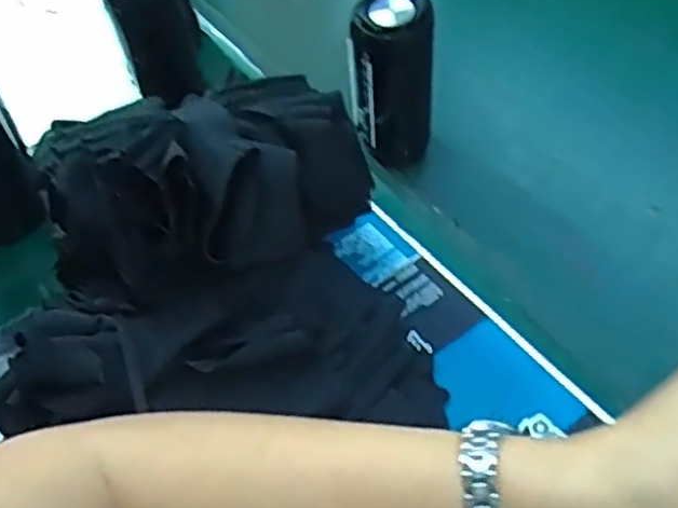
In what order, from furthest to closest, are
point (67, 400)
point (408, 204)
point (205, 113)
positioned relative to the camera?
1. point (408, 204)
2. point (205, 113)
3. point (67, 400)

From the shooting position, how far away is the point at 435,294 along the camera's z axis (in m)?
0.551

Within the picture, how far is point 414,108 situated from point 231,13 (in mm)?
338

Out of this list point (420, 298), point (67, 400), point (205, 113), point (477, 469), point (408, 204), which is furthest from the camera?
point (408, 204)

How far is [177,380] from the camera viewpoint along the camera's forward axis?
42.4 centimetres

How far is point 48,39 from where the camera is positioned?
2.567ft

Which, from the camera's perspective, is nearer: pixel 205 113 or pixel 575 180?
pixel 205 113

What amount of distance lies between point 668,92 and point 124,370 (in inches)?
21.35

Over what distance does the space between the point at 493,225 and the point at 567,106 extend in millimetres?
158

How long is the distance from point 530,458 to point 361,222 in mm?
321

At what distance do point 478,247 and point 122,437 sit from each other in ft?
1.121

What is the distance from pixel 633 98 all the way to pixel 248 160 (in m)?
0.423

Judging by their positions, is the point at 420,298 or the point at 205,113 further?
the point at 420,298

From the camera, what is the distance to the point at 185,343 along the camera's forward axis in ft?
1.415

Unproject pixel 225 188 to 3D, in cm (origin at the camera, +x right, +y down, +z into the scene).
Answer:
(-6.3, -3.6, 41.1)

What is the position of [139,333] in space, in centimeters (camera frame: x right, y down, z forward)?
(-11.7, 4.7, 43.9)

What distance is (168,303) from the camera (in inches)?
16.87

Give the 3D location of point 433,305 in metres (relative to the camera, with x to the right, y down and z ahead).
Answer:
(0.068, 0.037, 0.546)

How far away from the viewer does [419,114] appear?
61.1 centimetres

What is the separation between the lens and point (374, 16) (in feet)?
1.787

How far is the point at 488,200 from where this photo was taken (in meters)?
0.613

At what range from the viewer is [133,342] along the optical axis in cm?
43.3
